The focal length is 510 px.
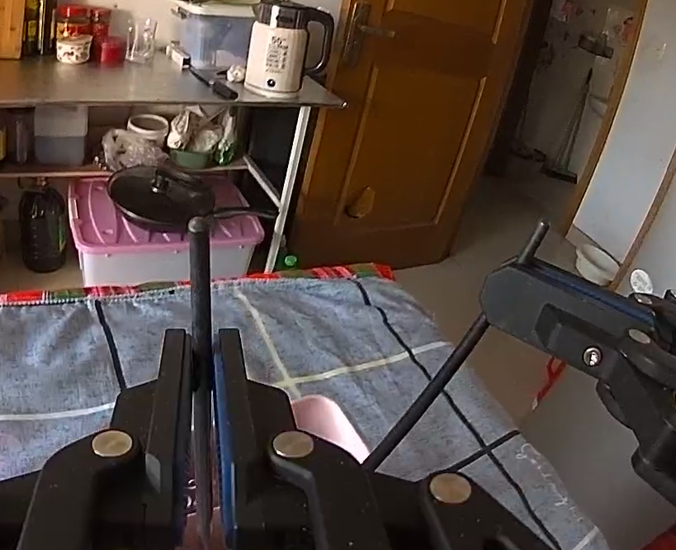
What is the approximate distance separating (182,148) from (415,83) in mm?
775

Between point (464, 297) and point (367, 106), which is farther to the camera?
point (464, 297)

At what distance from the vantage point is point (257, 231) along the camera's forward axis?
1437mm

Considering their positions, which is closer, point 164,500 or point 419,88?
point 164,500

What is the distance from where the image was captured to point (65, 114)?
1.22 meters

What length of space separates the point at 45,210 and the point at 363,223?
3.548ft

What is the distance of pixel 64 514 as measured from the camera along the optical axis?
0.196ft

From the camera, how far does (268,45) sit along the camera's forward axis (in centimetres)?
113.4

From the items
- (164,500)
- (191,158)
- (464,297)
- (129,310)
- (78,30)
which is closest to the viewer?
(164,500)

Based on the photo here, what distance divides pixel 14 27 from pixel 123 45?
1.064ft

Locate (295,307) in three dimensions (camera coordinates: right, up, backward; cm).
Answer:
(-5.0, -3.9, -61.3)

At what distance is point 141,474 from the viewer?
7.6 centimetres

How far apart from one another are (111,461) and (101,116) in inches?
61.10

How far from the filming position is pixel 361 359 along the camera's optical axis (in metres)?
0.58

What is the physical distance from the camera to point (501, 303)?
14.7 centimetres

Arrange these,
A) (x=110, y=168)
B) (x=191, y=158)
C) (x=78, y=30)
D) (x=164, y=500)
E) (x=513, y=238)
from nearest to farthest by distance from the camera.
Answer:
(x=164, y=500) < (x=78, y=30) < (x=110, y=168) < (x=191, y=158) < (x=513, y=238)

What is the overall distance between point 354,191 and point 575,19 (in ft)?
8.87

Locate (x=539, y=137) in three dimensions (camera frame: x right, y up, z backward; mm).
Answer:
(1561, 953, -3520)

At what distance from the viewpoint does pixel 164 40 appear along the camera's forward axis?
1362 millimetres

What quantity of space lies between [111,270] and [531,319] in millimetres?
1293

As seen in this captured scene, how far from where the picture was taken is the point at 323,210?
1672mm

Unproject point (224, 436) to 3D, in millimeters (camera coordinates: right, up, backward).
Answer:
(-19, -29, -87)

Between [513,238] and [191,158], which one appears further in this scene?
[513,238]
